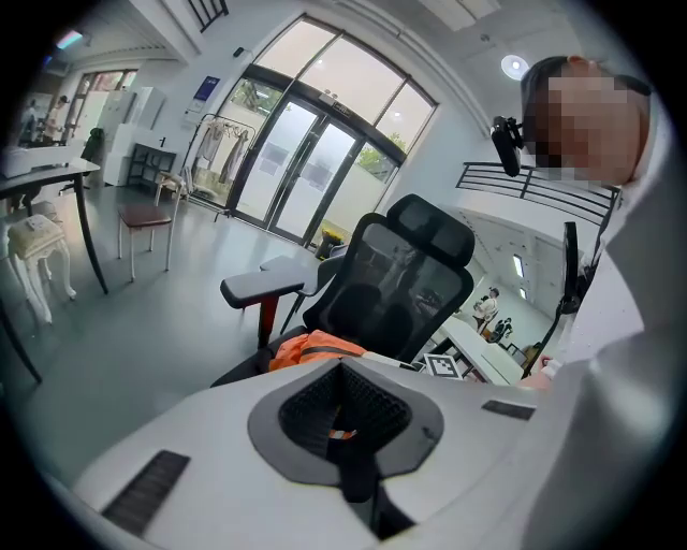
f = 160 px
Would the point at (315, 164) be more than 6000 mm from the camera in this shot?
no
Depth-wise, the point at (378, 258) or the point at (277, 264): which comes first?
the point at (378, 258)
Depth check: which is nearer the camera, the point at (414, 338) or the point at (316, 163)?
the point at (414, 338)
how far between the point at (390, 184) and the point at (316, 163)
1557 mm
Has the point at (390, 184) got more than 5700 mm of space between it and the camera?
no
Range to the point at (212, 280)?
1188 mm
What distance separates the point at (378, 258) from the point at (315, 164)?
2848 mm
